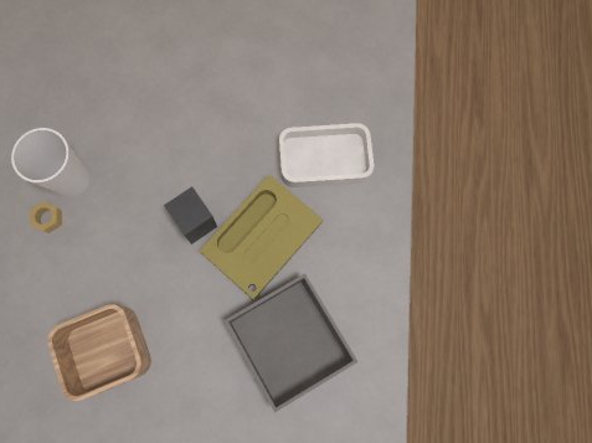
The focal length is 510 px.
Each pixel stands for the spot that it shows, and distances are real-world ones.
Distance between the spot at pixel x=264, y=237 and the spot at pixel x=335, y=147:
17.9 centimetres
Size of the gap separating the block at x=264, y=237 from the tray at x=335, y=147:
1.0 centimetres
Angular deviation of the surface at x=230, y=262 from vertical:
90°
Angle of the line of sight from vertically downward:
13°
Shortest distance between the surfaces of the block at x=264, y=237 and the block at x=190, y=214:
0.8 centimetres
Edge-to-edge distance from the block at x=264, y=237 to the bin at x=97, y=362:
12.5 centimetres
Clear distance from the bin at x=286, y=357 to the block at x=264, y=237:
0.7 centimetres
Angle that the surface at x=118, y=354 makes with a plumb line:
90°
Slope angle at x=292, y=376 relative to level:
0°
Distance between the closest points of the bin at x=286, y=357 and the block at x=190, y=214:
12.2 centimetres
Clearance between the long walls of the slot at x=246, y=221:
2.9 centimetres
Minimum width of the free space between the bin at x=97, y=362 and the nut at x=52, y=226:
14.1 centimetres
